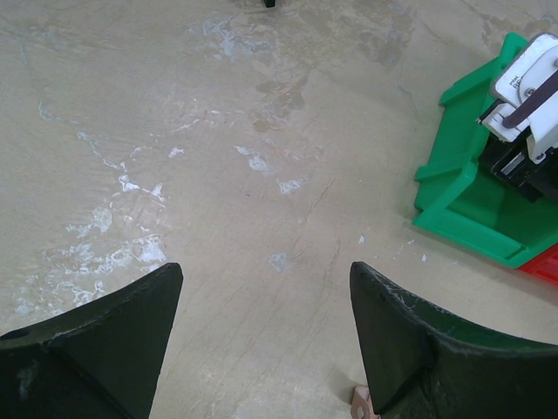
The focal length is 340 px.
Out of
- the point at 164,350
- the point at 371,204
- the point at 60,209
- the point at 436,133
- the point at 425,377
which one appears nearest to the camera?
the point at 425,377

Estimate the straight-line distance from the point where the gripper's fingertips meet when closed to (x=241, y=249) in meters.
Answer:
0.160

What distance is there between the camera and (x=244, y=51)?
320 millimetres

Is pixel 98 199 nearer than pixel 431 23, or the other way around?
pixel 98 199

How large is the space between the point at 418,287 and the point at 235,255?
18.7 cm

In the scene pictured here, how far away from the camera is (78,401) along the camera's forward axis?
0.233 ft

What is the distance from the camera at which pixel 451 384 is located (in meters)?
0.062

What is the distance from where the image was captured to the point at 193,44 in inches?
12.19

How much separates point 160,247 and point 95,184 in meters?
0.075

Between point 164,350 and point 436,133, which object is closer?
point 164,350

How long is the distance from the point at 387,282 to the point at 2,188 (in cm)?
30.4

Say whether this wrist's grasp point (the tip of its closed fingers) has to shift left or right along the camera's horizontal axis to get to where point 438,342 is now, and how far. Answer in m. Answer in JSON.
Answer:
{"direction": "right", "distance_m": 0.039}

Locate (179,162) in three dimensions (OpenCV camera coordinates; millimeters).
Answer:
(-92, -44, 299)

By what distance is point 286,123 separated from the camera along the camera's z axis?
323 millimetres

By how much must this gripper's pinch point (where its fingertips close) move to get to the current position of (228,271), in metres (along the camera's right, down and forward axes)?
(-0.040, 0.028, 0.153)

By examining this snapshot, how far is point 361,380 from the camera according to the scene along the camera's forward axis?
1.051ft

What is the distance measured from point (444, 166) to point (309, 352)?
209 millimetres

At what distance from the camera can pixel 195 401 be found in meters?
0.287

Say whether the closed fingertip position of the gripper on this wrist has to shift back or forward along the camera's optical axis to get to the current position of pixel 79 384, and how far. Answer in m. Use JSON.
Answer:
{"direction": "back", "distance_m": 0.077}

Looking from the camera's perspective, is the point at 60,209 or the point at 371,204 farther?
the point at 371,204

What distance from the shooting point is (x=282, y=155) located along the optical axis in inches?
12.61

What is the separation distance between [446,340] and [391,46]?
36.2 centimetres

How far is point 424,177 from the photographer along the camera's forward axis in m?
0.331

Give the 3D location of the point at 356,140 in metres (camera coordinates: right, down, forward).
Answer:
(0.073, -0.072, 0.338)

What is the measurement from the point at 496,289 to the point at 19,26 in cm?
51.3

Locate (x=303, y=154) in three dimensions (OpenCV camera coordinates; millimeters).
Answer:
(20, -55, 325)

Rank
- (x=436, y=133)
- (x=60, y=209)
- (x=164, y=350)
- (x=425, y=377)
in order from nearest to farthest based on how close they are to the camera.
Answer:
(x=425, y=377) → (x=164, y=350) → (x=60, y=209) → (x=436, y=133)
